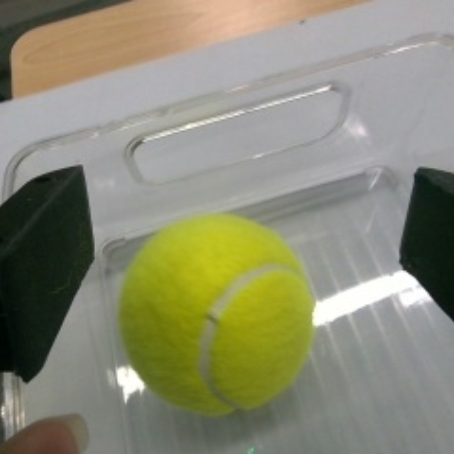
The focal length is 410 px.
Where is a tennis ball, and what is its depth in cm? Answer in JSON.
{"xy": [216, 303], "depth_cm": 11.1}
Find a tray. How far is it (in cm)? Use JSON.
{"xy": [296, 150], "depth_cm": 21.3}
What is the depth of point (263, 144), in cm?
21.7
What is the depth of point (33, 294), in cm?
7.6
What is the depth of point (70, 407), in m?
0.167
